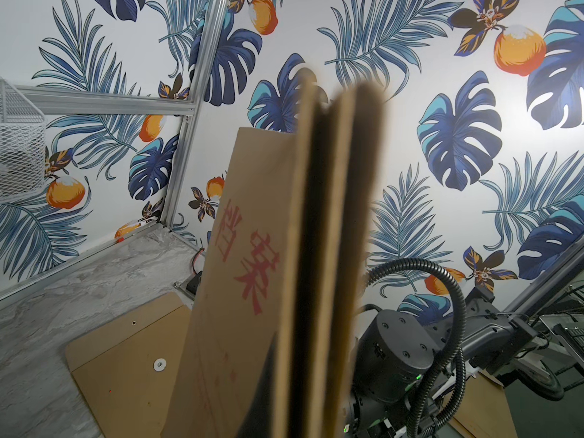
**Okay, the spot at column 379, row 350 versus the spot at column 179, row 260: which one's closer to the camera?**
The spot at column 379, row 350 sits closer.

**Distance from camera to the spot at column 206, row 148 minus distance to the spot at column 510, row 221: what is it in cm?**
Something like 20.6 cm.

**Based on this photo, what's the distance between the spot at column 179, row 260 and the spot at column 492, row 177 in cm?**
86.5 cm

**how far away is the spot at column 379, row 350 from the spot at column 31, row 245
Use cm.**
Looks like 71.5 cm.

